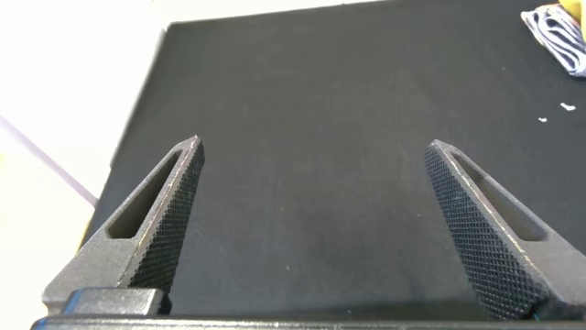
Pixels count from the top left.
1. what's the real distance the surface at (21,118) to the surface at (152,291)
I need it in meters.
approx 0.418 meters
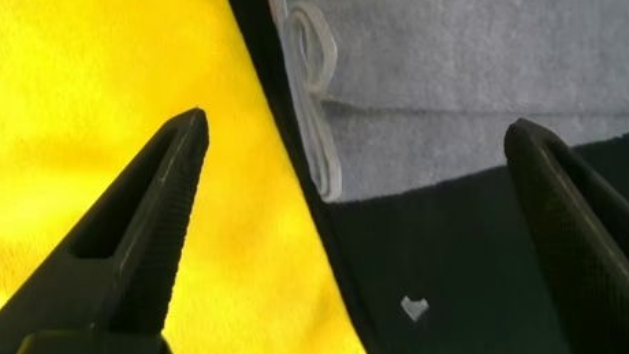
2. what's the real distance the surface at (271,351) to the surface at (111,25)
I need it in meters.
approx 0.164 meters
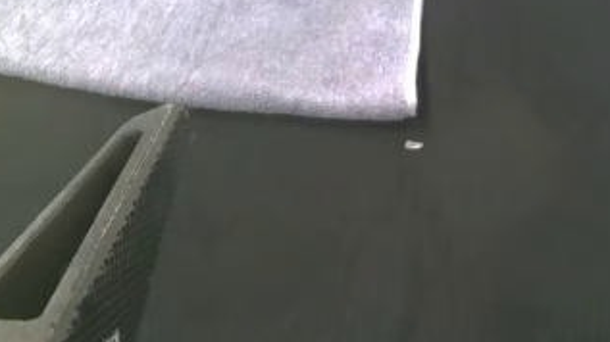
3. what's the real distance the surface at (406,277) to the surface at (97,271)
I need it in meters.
approx 0.252 meters
